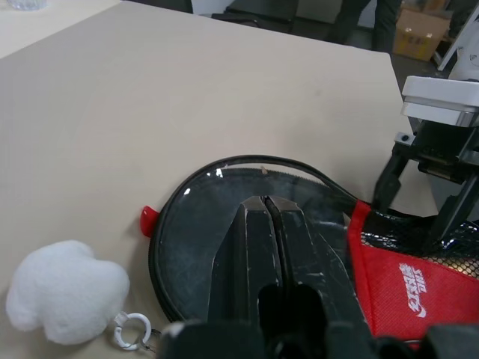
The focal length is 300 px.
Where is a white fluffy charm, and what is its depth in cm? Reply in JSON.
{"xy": [66, 292], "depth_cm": 15.7}
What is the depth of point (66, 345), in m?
0.168
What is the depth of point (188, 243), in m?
0.216
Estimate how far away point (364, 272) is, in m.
0.209
